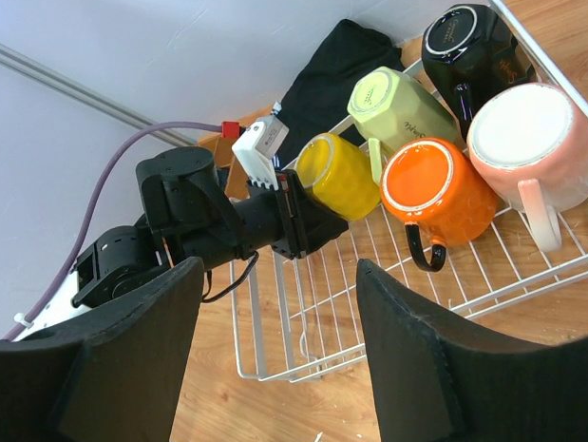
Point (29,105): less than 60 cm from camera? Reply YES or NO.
NO.
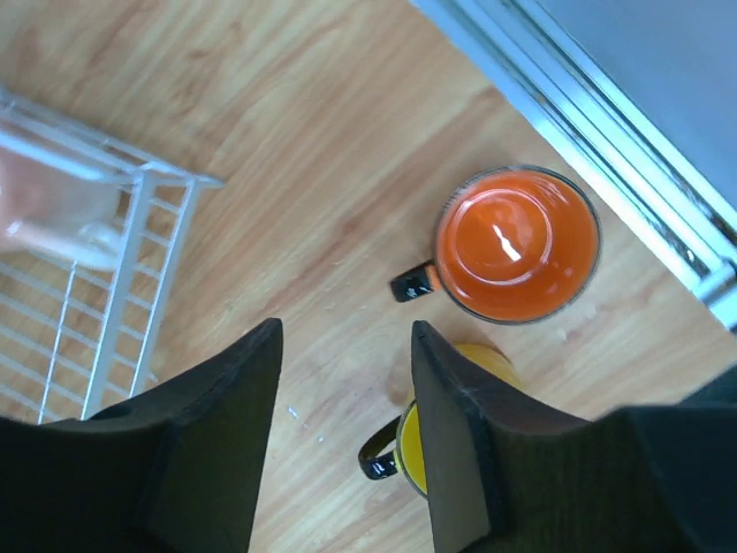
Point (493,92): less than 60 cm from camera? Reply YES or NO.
YES.
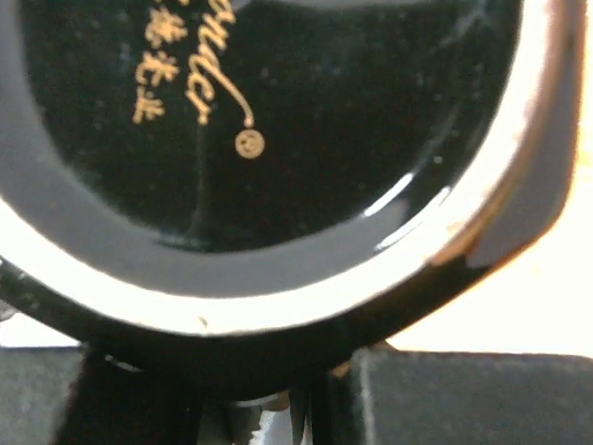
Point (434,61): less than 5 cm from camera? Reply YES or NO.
NO.
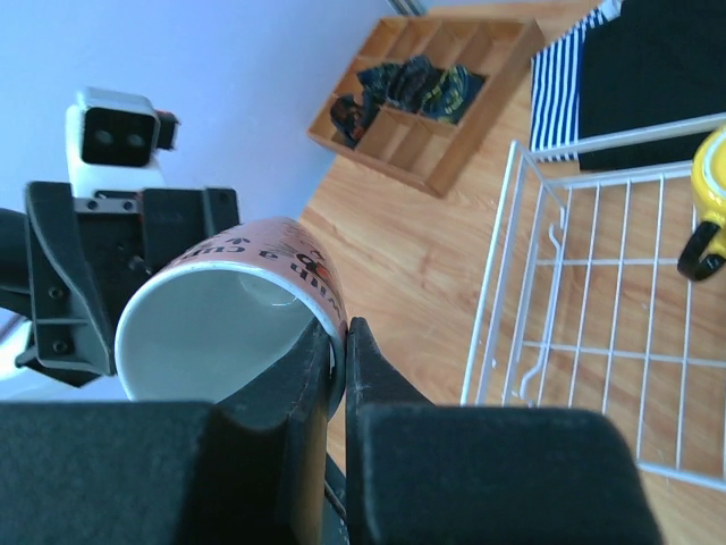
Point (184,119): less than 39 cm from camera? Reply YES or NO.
NO.
